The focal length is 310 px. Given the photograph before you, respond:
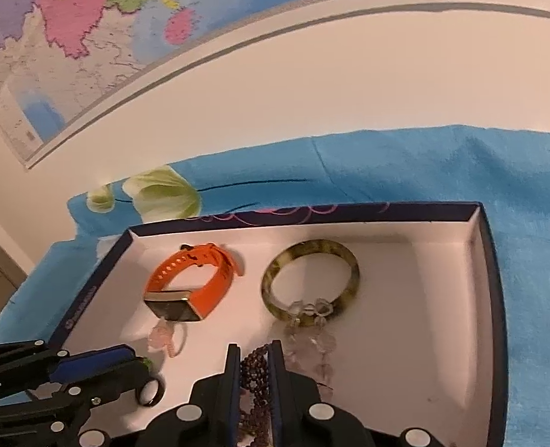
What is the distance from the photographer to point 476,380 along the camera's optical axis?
4.22 inches

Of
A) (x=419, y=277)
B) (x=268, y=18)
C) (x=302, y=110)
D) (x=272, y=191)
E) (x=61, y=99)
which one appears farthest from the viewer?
(x=61, y=99)

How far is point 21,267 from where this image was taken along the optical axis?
985 mm

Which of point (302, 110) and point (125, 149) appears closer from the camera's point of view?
point (302, 110)

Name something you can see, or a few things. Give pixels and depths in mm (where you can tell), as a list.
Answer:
- green stone (151, 390): 163 mm
- green-brown bangle (311, 280)
- cord (166, 339)
- clear crystal bracelet (311, 331)
- orange watch (194, 280)
- purple beaded bracelet (255, 375)

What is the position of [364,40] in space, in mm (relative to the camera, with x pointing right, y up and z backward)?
(64, 132, -188)

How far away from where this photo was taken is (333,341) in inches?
5.84

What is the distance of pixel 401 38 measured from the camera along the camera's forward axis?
0.176m

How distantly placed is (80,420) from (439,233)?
0.732 feet

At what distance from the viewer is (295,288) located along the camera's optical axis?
188mm

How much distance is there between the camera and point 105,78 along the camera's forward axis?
0.284 m

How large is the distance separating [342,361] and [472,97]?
0.650 ft

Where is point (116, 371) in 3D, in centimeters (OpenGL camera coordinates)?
(-9.0, -8.1, -14.5)

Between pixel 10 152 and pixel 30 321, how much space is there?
42.6 centimetres

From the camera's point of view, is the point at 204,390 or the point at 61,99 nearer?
the point at 204,390

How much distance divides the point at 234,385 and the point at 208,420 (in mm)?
16

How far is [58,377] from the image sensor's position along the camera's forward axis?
0.450 ft

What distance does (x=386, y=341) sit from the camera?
0.465 feet
